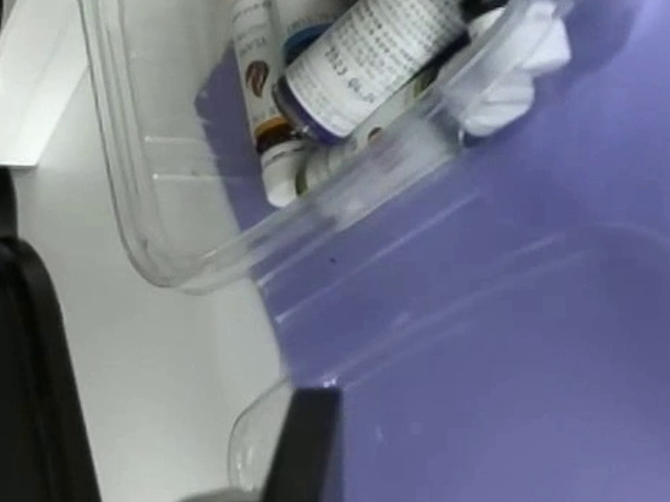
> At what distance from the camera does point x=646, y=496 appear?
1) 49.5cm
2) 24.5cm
2
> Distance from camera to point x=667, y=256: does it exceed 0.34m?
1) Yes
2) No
2
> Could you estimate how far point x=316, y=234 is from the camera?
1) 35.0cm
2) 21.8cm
1
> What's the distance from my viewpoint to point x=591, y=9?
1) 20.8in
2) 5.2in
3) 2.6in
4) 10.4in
4
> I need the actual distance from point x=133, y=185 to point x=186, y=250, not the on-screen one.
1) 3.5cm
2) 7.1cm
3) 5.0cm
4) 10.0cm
3
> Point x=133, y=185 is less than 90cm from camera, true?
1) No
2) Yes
2
